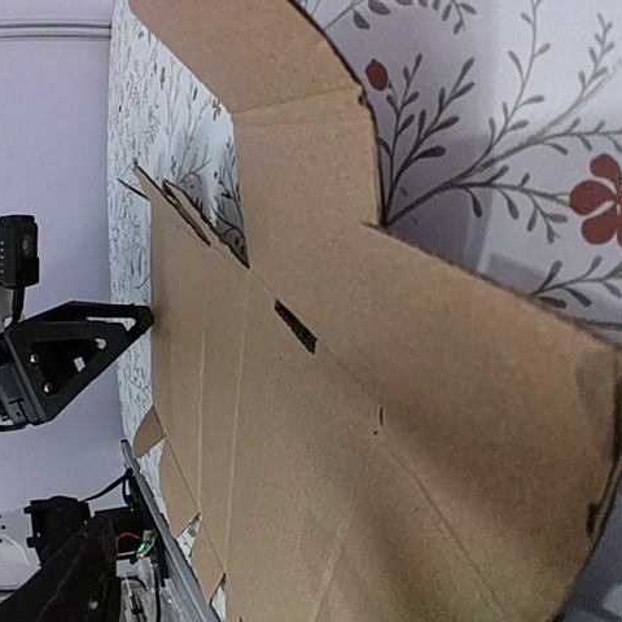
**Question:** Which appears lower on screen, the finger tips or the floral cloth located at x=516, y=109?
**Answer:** The finger tips.

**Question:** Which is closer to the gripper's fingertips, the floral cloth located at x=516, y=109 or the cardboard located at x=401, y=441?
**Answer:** The cardboard.

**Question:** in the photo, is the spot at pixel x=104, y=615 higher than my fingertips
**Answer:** No.

